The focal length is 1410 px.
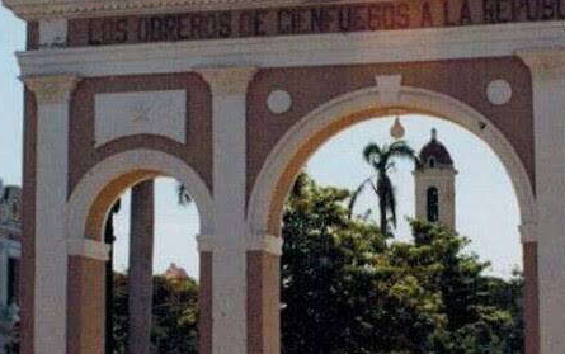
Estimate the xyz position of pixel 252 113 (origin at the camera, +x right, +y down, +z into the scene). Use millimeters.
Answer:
(-386, -810, 18040)

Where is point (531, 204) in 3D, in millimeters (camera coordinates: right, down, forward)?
(3045, 340, 17096)

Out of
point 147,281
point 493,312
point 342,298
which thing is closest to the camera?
point 147,281

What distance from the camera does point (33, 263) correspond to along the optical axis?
723 inches

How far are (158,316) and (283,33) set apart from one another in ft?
120

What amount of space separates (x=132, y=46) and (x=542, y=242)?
230 inches

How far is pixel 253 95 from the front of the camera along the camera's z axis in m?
18.1

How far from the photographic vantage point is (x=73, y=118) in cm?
1854

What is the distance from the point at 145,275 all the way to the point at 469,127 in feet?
42.8

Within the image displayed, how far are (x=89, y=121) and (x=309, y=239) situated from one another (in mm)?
21369

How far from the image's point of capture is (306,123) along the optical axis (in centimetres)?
1781

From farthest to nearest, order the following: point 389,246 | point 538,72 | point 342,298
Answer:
point 389,246 → point 342,298 → point 538,72

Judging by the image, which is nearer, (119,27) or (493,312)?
(119,27)

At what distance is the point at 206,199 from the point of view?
18026 millimetres

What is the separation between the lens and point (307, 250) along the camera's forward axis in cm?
3932

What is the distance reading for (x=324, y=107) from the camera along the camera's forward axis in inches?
701

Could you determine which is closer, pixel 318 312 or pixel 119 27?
pixel 119 27

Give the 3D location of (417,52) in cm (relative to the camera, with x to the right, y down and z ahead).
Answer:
(169, -156, 1762)

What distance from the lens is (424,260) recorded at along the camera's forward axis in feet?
172

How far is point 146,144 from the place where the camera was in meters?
18.3

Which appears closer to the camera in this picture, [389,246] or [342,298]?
[342,298]

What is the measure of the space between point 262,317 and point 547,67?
471cm

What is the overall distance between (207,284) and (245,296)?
54 cm
